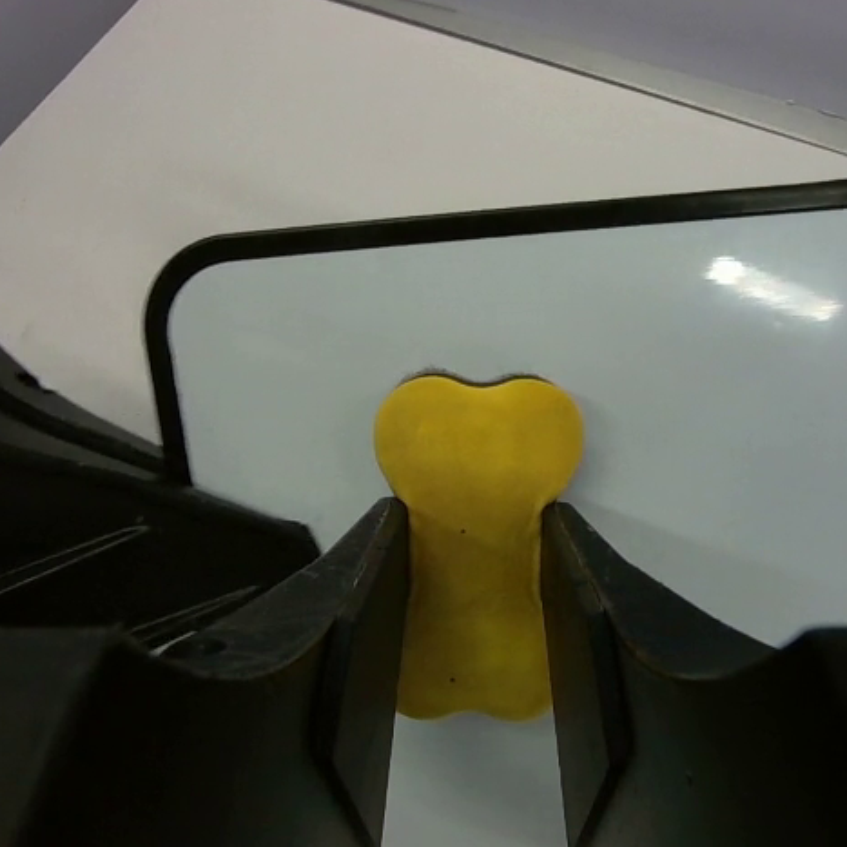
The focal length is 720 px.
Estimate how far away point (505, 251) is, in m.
0.140
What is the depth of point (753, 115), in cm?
35.3
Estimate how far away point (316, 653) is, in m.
0.069
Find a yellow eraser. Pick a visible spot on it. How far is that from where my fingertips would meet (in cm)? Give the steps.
Where the fingertips would meet: at (462, 506), depth ≈ 14.9 cm
Yellow eraser: at (474, 456), depth ≈ 13.7 cm
Forward = object depth - fingertip depth = 13.7 - 14.9 = -1.2 cm
Right of the fingertips ≈ 0.2 cm
Down from the fingertips ≈ -1.1 cm
Distance = sqrt(forward^2 + right^2 + down^2) = sqrt((-1.2)^2 + 0.2^2 + (-1.1)^2) = 1.6 cm
